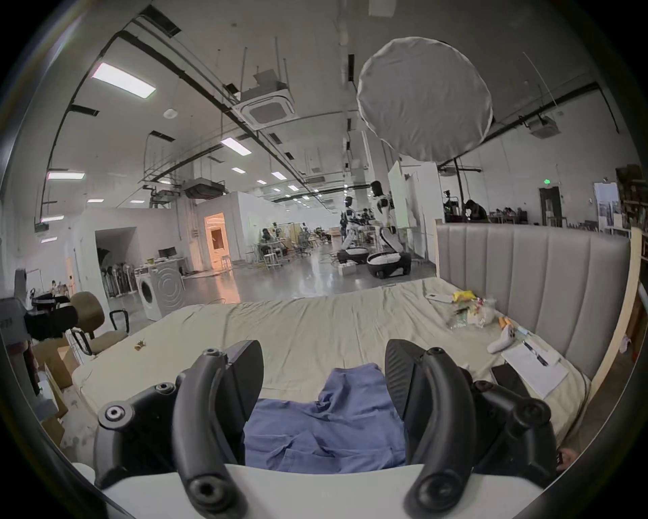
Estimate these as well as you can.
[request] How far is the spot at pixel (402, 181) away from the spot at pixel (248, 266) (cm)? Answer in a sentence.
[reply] In the real scene, the spot at pixel (402, 181) and the spot at pixel (248, 266) are separated by 555 centimetres, point to point.
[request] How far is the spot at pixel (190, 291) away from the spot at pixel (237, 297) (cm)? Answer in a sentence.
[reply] In the real scene, the spot at pixel (190, 291) and the spot at pixel (237, 297) are separated by 205 centimetres, point to point.
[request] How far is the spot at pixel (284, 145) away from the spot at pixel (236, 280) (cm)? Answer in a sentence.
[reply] In the real scene, the spot at pixel (284, 145) and the spot at pixel (236, 280) are separated by 592 centimetres, point to point.
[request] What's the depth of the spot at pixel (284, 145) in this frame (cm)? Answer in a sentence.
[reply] The camera's distance to the spot at pixel (284, 145) comes out to 707 centimetres.
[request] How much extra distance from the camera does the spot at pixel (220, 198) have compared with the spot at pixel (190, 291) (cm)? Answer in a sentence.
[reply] Depth-wise, the spot at pixel (220, 198) exceeds the spot at pixel (190, 291) by 270 centimetres.
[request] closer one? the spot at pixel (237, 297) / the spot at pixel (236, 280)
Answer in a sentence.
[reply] Between the spot at pixel (237, 297) and the spot at pixel (236, 280), the one more in the foreground is the spot at pixel (237, 297).
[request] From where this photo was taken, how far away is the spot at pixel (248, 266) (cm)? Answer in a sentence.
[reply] Along the camera's viewing axis, the spot at pixel (248, 266) is 650 centimetres out.
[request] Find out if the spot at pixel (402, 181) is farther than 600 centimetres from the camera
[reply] no
